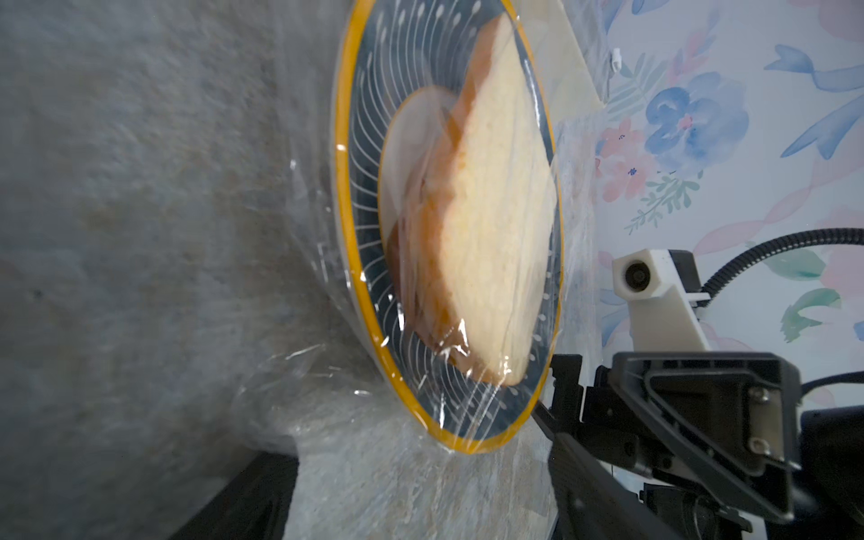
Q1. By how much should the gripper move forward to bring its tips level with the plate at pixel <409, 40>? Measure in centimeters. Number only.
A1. 7.8

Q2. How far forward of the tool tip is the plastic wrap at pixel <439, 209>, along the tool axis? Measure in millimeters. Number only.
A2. 39

